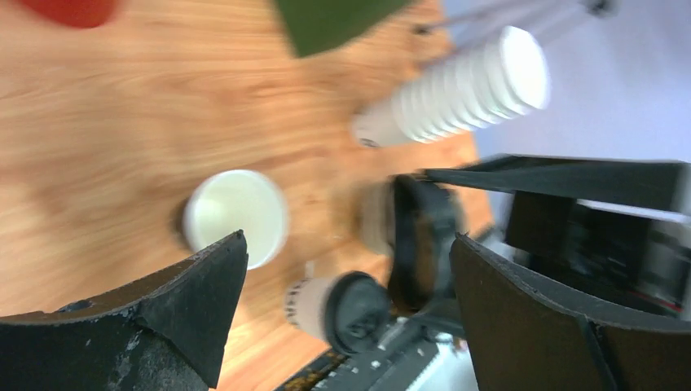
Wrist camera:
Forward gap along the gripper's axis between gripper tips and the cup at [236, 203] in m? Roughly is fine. roughly 0.12 m
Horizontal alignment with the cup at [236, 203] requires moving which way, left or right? left
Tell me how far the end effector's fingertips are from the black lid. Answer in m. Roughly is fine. roughly 0.25 m
